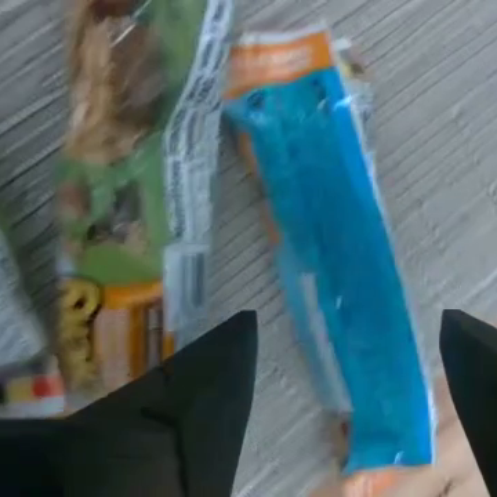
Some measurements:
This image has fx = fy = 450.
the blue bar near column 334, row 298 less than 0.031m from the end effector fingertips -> Yes
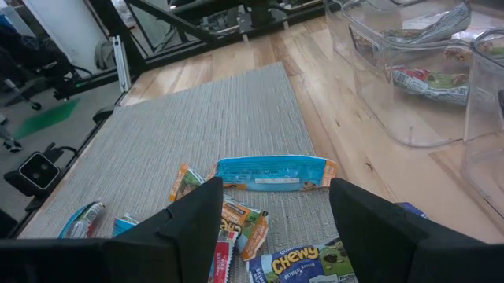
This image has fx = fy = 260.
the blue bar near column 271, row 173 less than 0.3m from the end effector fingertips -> Yes
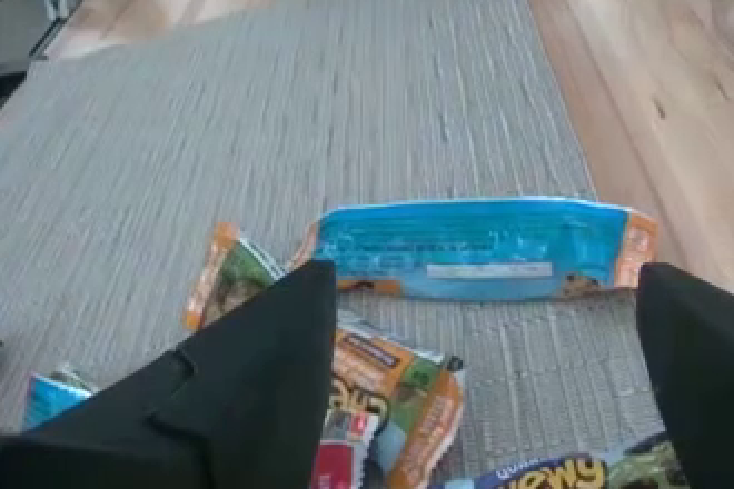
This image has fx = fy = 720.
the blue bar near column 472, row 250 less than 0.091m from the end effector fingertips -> No
